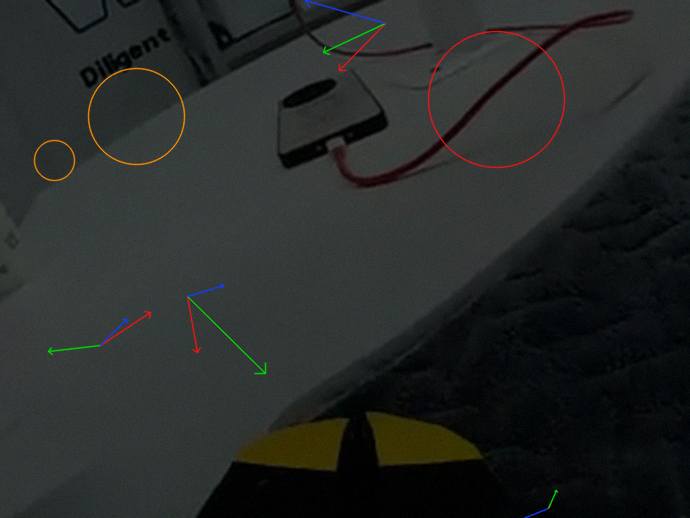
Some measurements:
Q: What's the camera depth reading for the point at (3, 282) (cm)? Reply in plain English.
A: Looking through the camera, the point at (3, 282) is about 34.4 centimetres away.
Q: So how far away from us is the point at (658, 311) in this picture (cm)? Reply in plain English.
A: The distance between the camera and the point at (658, 311) comes out to 10.8 centimetres.
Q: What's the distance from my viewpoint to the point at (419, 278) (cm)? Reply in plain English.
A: The distance from the camera to the point at (419, 278) is 17.1 centimetres.
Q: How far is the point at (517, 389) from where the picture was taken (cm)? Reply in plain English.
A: Relative to the camera, the point at (517, 389) sits at a depth of 11.2 centimetres.
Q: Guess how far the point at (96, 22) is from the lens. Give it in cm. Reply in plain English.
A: The point at (96, 22) appears at a camera distance of 188.5 centimetres.
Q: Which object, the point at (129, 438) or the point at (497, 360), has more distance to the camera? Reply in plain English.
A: From the camera's viewpoint, the farther of the point at (129, 438) and the point at (497, 360) is the point at (129, 438).
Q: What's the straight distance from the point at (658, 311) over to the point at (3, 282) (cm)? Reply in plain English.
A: Measured point to point, the point at (658, 311) and the point at (3, 282) are 47.3 centimetres apart.
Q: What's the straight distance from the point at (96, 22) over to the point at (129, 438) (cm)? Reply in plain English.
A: distance from the point at (96, 22) to the point at (129, 438) is roughly 246.0 centimetres
